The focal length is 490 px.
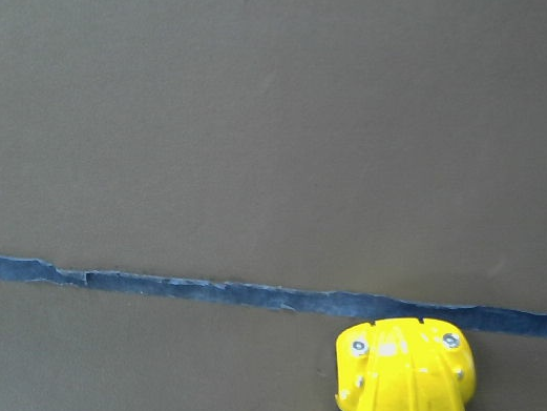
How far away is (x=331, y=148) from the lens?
6.95 inches

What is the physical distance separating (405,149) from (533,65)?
54 mm

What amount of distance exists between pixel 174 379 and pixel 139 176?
7.9 centimetres

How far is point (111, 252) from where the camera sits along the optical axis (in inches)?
7.17

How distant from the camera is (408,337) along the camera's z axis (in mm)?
162

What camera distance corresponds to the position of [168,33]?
17.2cm

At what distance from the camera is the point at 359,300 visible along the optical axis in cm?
18.3

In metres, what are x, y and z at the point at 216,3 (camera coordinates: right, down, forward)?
(-0.020, -0.070, 0.171)

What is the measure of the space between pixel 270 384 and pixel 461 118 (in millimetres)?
122

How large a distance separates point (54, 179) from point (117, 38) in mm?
55

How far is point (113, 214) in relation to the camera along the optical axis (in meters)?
0.180

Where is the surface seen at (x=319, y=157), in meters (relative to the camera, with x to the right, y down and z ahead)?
(0.017, -0.018, 0.177)

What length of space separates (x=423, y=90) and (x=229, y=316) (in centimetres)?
10.9

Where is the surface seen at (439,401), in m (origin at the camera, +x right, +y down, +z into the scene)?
(0.054, 0.063, 0.157)

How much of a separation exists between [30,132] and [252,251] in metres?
0.090

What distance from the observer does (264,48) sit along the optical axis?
172mm

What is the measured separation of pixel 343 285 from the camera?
183mm

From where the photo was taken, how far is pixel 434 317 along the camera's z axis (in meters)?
0.183
